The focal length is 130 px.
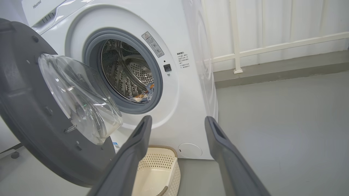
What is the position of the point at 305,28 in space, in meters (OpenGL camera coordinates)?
(0.914, 0.483, -0.882)

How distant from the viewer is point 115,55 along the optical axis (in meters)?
0.68

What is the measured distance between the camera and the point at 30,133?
173mm

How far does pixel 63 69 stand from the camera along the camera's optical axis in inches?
10.20

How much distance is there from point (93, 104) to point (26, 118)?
0.12 m

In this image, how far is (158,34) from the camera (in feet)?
1.18

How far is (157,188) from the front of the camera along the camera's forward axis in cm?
54.3

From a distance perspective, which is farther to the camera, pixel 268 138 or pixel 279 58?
pixel 279 58

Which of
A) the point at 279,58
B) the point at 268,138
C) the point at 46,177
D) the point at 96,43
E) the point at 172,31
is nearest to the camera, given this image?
the point at 172,31

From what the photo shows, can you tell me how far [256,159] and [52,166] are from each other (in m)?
0.62

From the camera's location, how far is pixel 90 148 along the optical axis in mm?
264

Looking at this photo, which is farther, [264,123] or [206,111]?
[264,123]

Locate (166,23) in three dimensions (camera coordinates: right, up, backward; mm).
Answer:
(-19, 192, -342)

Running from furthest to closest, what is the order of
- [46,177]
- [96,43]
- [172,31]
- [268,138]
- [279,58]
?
[279,58] → [46,177] → [268,138] → [96,43] → [172,31]

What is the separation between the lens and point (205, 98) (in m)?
0.44

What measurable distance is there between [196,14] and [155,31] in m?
0.17

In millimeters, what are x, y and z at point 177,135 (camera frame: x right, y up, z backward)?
(12, -154, -535)

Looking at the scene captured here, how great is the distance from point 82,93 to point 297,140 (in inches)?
30.41

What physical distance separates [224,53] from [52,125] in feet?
3.75

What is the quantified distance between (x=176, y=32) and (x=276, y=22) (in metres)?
0.98

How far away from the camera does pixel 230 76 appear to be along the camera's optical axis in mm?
1093

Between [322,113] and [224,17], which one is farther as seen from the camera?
[224,17]

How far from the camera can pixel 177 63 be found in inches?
15.27
